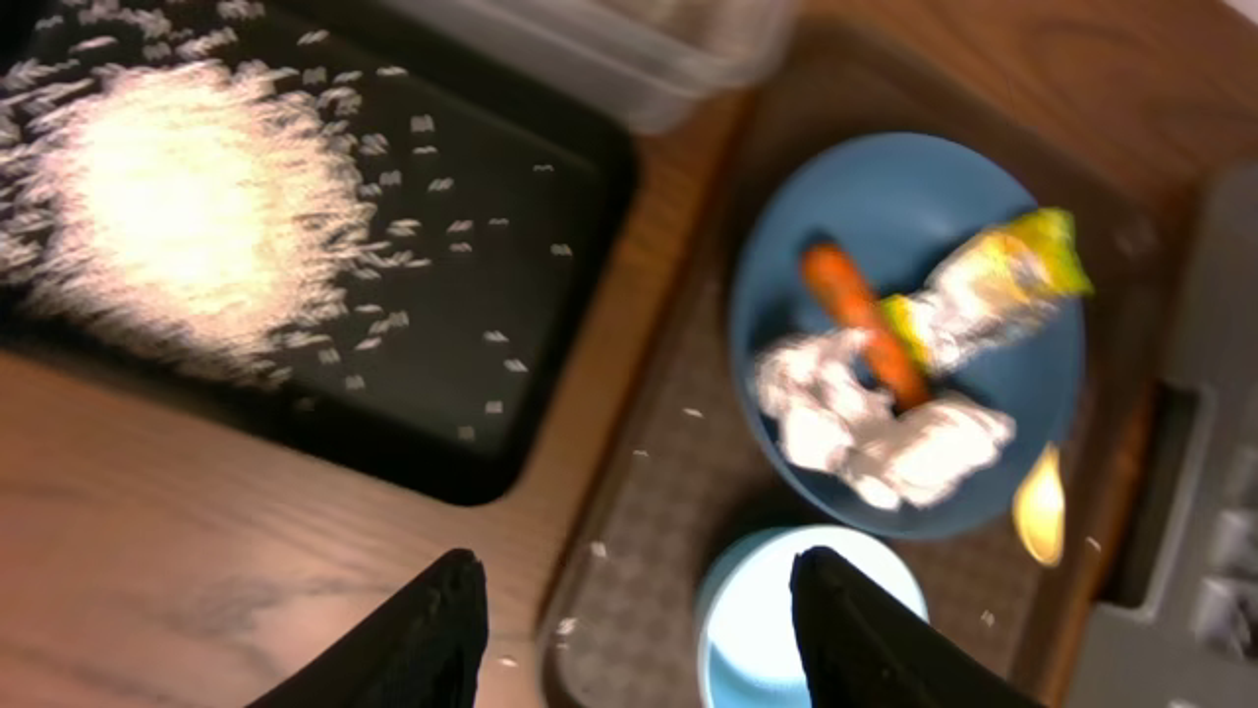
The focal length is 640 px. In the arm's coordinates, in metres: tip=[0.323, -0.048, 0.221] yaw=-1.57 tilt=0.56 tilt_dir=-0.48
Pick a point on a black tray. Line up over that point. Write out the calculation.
Black tray: pixel (535, 156)
Where the gripper would land: (501, 440)
Gap right in the picture ≈ 0.014 m
Gap up in the picture ≈ 0.141 m
Picture right, in the arm's axes = (cos(yaw), sin(yaw)) = (cos(-1.57), sin(-1.57)) = (0.001, -1.000)
Picture up, in the arm's axes = (-sin(yaw), cos(yaw)) = (1.000, 0.001)
Move = gap right × picture right + gap up × picture up = 0.014 × (0.001, -1.000) + 0.141 × (1.000, 0.001) = (0.141, -0.014) m
New position = tip + move = (0.323, -0.048) + (0.141, -0.014) = (0.464, -0.062) m
Length of the move = √(0.141² + (-0.014)²) = 0.142 m
Already lined up (within 0.02 m)? 0.142 ≥ 0.02, so no
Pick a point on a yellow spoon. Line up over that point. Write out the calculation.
Yellow spoon: pixel (1042, 498)
Where the gripper would land: (501, 440)
Gap right in the picture ≈ 0.321 m
Gap up in the picture ≈ -0.040 m
Picture right, in the arm's axes = (cos(yaw), sin(yaw)) = (cos(-1.57), sin(-1.57)) = (0.001, -1.000)
Picture up, in the arm's axes = (-sin(yaw), cos(yaw)) = (1.000, 0.001)
Move = gap right × picture right + gap up × picture up = 0.321 × (0.001, -1.000) + (-0.040) × (1.000, 0.001) = (-0.040, -0.321) m
New position = tip + move = (0.323, -0.048) + (-0.040, -0.321) = (0.283, -0.369) m
Length of the move = √((-0.040)² + (-0.321)²) = 0.323 m
Already lined up (within 0.02 m)? 0.323 ≥ 0.02, so no
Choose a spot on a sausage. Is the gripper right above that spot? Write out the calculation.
Sausage: pixel (840, 292)
Where the gripper would land: (501, 440)
Gap right in the picture ≈ 0.169 m
Gap up in the picture ≈ 0.076 m
Picture right, in the arm's axes = (cos(yaw), sin(yaw)) = (cos(-1.57), sin(-1.57)) = (0.001, -1.000)
Picture up, in the arm's axes = (-sin(yaw), cos(yaw)) = (1.000, 0.001)
Move = gap right × picture right + gap up × picture up = 0.169 × (0.001, -1.000) + 0.076 × (1.000, 0.001) = (0.076, -0.169) m
New position = tip + move = (0.323, -0.048) + (0.076, -0.169) = (0.399, -0.217) m
Length of the move = √(0.076² + (-0.169)²) = 0.185 m
Lined up (within 0.02 m)? 0.185 ≥ 0.02, so no
